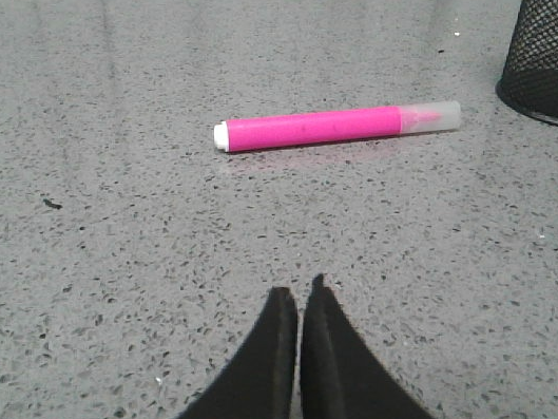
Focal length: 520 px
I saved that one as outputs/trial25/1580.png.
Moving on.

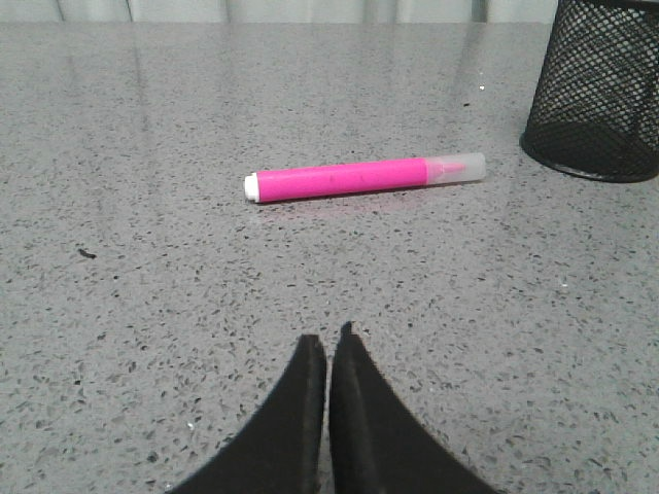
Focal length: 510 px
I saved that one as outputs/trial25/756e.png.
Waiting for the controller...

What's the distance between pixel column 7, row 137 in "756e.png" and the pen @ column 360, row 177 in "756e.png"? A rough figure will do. roughly 22 centimetres
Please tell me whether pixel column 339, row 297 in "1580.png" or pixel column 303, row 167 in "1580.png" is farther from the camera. pixel column 303, row 167 in "1580.png"
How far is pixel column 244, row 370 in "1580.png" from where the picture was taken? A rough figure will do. roughly 8 centimetres
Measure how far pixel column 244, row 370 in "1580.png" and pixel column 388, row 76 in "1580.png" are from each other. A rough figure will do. roughly 29 centimetres
